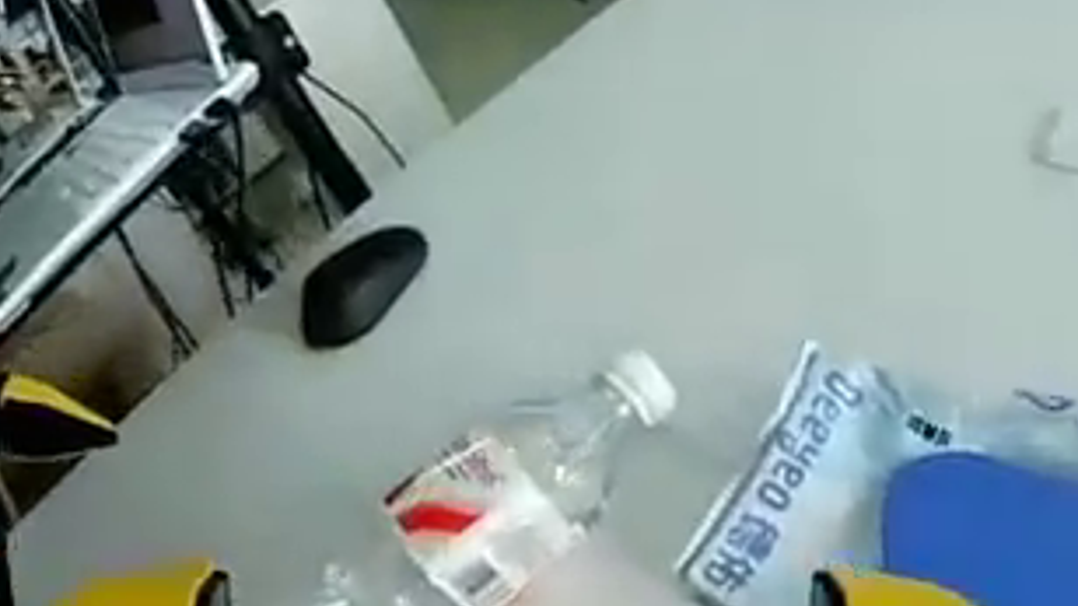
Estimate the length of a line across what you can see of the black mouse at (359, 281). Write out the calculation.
Real size ≈ 9.9 cm
Edge pixels: (303, 338), (412, 229)
Size in the image = √((412 - 303)² + (338 - 229)²) = 154 px
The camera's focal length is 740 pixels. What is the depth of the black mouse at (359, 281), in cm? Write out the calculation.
Distance = focal length · real size / size in the image = 740 · 9.9 / 154 = 47.6 cm
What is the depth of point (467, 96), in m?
2.698
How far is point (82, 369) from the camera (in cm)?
121.4
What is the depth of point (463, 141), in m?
0.598
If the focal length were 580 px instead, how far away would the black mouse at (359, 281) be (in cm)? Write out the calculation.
Distance = focal length · real size / size in the image = 580 · 9.9 / 154 = 37.3 cm
